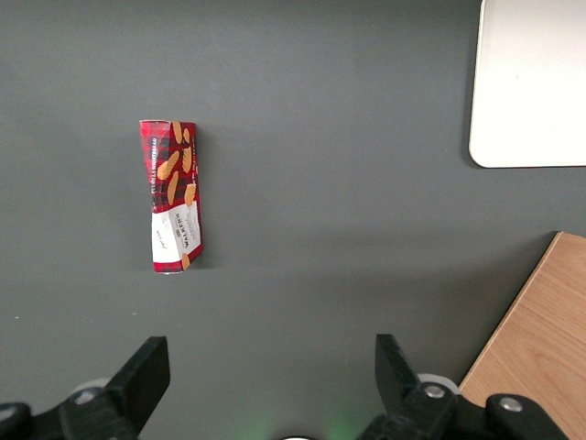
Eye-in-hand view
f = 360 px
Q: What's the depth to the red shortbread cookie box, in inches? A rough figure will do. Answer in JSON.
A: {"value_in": 19}
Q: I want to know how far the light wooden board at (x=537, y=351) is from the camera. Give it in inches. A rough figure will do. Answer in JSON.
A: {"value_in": 21}
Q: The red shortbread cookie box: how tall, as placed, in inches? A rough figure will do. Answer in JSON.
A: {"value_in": 4}
